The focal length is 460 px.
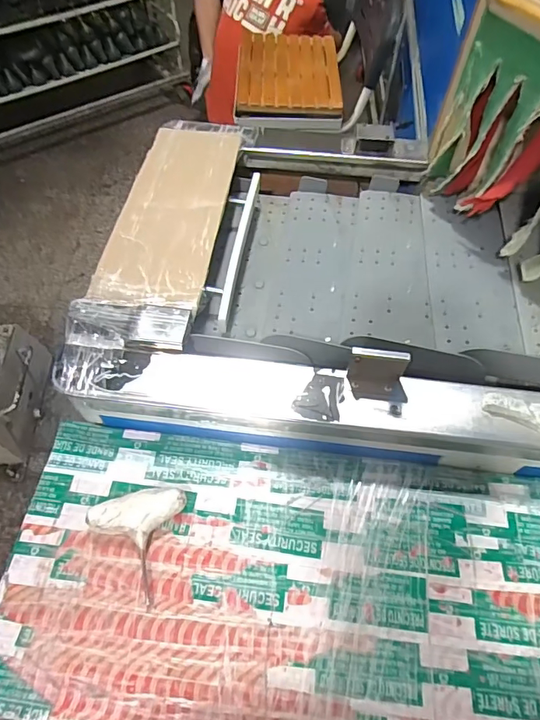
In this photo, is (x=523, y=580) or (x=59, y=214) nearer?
(x=523, y=580)

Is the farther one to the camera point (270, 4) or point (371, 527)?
point (270, 4)

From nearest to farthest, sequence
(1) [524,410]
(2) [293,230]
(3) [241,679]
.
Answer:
(3) [241,679], (1) [524,410], (2) [293,230]

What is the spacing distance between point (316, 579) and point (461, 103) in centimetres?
71.1

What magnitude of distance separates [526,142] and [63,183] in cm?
173.6

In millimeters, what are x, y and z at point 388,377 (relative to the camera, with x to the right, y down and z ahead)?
(147, 22, 571)

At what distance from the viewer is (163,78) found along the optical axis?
82.96 inches

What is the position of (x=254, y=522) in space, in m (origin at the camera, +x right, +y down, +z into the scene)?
(-0.018, 0.198, 0.562)

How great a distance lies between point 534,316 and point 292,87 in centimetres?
89.7

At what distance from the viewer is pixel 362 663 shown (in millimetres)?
486

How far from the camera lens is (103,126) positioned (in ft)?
6.74

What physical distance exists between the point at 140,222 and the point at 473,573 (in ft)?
2.17

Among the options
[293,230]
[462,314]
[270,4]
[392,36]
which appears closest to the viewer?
[462,314]

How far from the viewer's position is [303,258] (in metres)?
0.77

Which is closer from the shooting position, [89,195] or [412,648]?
[412,648]

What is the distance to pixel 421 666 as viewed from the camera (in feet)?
1.60

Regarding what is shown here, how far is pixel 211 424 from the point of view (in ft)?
1.94

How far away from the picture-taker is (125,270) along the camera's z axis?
67.0 cm

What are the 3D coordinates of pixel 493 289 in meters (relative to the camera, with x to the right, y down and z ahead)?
(0.342, -0.108, 0.705)

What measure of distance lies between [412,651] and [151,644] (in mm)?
280

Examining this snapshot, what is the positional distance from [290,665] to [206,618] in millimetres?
101

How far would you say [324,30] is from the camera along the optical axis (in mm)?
1584

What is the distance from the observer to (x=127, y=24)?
1823 millimetres
